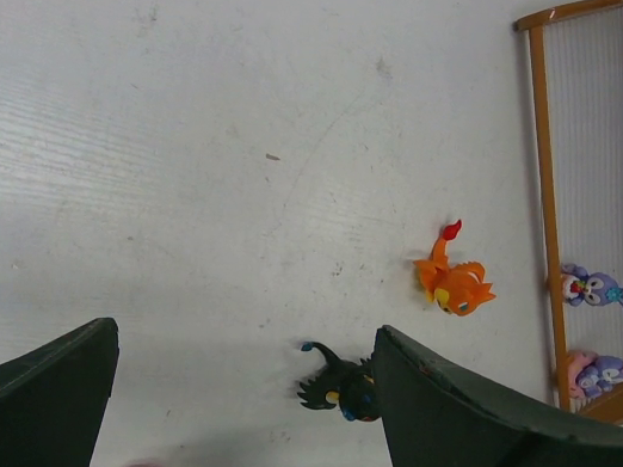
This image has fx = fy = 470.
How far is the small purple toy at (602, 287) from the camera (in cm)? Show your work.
True size ≈ 3.5 cm
Edges: (599, 305), (605, 273)
Apparent size = √((605 − 599)² + (305 − 273)²) = 33 px
Distance = focal length × true size / apparent size = 470 × 3.5 / 33 = 49.8 cm
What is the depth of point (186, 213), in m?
0.336
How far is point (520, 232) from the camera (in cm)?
50.2
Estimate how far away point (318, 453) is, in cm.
42.6
